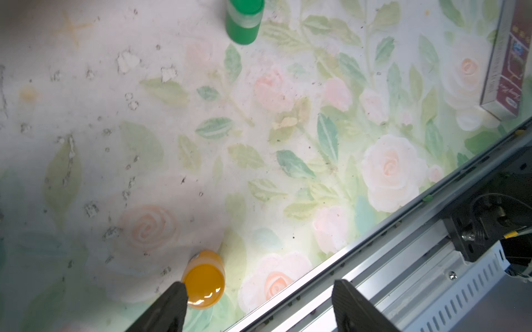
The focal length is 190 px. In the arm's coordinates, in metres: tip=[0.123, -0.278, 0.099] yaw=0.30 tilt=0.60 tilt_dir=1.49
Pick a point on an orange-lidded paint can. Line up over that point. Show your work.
Orange-lidded paint can: pixel (204, 283)
Spot straight below the gripper: (236, 241)
Error right in the picture ≈ -0.029 m
Error up in the picture ≈ -0.019 m
Picture right, in the arm's axes = (cos(yaw), sin(yaw)) = (cos(0.30), sin(0.30)) = (0.955, 0.296)
Picture up, in the arm's axes = (-sin(yaw), cos(yaw)) = (-0.296, 0.955)
Move = error right × picture right + error up × picture up = -0.029 × (0.955, 0.296) + (-0.019) × (-0.296, 0.955) = (-0.022, -0.027) m
Goal = tip + move = (0.123, -0.278) + (-0.022, -0.027) = (0.101, -0.305) m
Distance to move = √((-0.022)² + (-0.027)²) = 0.035 m
Lined up before moving (within 0.02 m)? 0.035 ≥ 0.02, so no
